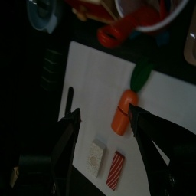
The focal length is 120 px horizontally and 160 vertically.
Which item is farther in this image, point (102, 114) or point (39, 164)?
point (102, 114)

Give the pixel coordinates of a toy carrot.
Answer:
(122,112)

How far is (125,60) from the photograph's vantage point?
28.7cm

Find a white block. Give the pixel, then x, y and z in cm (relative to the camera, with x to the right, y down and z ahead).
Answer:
(96, 153), at (-0.7, 10.9, 31.2)

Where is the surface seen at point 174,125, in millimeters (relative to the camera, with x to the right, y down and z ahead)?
(57, 16, 90)

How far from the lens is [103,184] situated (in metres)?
0.33

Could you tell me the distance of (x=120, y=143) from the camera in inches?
11.84

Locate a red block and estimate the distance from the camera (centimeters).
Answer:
(115, 170), 29.9 centimeters

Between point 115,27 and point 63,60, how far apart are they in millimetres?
284

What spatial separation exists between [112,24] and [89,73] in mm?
210

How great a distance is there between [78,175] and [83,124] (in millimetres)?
129

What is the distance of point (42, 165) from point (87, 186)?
0.34 m

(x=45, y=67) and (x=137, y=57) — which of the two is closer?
(x=137, y=57)

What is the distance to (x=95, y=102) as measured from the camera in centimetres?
32.9

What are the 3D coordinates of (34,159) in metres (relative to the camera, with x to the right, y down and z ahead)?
(-0.037, 0.027, 0.070)

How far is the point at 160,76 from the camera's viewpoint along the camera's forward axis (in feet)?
0.83

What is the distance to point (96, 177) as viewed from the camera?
31.5 centimetres

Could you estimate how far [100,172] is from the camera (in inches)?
13.08

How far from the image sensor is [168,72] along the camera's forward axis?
0.25 meters

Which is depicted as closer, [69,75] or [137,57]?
[137,57]
